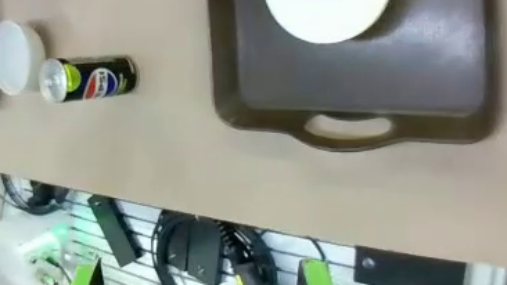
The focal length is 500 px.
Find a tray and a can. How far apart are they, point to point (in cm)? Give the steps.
Tray: at (419, 72), depth ≈ 41.1 cm
Can: at (99, 76), depth ≈ 57.1 cm
Offset in the image plane ≈ 30.9 cm
Depth offset = 57.1 - 41.1 = 16.0 cm
Straight-line distance = sqrt(offset in the image plane^2 + depth offset^2) = sqrt(30.9^2 + 16.0^2) = 34.8 cm
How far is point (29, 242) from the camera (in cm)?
101.2
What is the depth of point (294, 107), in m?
0.498
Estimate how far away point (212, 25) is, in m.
0.508
